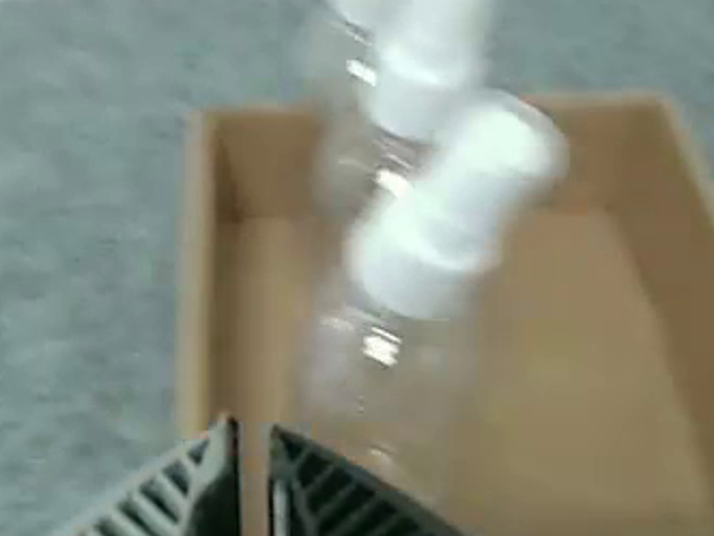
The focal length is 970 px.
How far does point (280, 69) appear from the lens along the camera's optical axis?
36.4 cm

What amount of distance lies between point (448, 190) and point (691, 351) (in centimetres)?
14.9

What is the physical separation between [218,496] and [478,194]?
7.1 centimetres

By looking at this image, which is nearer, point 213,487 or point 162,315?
point 213,487

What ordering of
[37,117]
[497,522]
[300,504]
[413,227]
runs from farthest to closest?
[37,117]
[497,522]
[413,227]
[300,504]

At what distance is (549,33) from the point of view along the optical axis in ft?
1.231

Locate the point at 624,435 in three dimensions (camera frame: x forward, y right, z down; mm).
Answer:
(274, 75, 47)

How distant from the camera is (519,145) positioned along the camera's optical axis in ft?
0.522

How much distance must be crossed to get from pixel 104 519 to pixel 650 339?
220mm

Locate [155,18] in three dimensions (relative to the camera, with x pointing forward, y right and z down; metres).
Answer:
(0.381, -0.079, -0.097)

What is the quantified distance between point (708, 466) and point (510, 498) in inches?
2.17

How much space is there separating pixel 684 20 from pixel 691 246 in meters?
0.128

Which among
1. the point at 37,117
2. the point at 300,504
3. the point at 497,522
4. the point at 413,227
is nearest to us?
the point at 300,504

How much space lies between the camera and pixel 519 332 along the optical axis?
294 millimetres

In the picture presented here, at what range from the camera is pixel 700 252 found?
28.5 centimetres

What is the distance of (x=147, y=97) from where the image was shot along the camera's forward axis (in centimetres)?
35.4

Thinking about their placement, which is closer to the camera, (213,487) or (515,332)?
(213,487)

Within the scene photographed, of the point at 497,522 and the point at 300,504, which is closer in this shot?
the point at 300,504

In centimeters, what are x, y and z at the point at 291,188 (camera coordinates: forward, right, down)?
(32.2, -2.2, -2.6)

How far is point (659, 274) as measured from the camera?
0.986 ft

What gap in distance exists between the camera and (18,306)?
0.981 ft

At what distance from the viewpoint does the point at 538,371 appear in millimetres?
286
